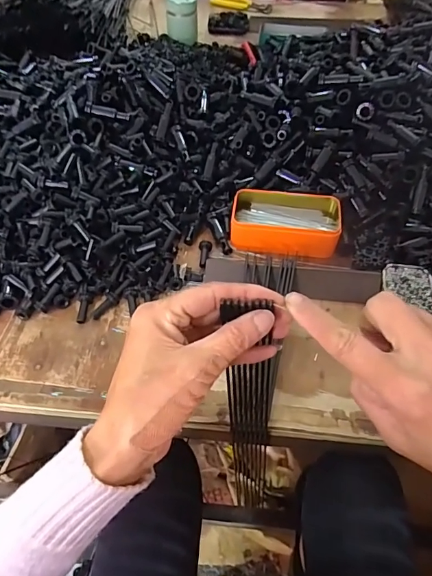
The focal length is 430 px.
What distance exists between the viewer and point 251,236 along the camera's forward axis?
0.584 m

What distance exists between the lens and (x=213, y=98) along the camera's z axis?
0.688m

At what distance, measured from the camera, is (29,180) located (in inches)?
22.08

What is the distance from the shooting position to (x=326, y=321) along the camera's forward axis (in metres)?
0.252

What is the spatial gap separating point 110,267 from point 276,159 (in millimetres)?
282

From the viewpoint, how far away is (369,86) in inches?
24.42

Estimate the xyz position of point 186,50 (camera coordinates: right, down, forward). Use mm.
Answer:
(-54, -433, 783)

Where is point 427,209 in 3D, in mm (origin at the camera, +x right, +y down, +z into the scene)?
(288, -107, 585)

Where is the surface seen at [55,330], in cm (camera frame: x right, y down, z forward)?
(-19.2, 5.1, 51.4)

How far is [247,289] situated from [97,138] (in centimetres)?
45.4

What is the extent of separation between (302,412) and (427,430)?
0.237 m

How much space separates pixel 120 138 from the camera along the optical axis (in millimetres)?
630

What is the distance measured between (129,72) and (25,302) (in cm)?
41.6

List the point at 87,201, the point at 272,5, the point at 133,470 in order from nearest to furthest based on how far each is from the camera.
1. the point at 133,470
2. the point at 87,201
3. the point at 272,5

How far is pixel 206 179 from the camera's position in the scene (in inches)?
25.03

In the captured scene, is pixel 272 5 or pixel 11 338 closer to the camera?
pixel 11 338

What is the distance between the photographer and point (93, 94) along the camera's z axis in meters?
0.640

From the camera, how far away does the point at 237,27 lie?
3.194ft

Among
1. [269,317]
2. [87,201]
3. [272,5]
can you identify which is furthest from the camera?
[272,5]

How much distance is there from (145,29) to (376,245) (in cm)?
79.9

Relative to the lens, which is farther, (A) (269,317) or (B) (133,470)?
(A) (269,317)
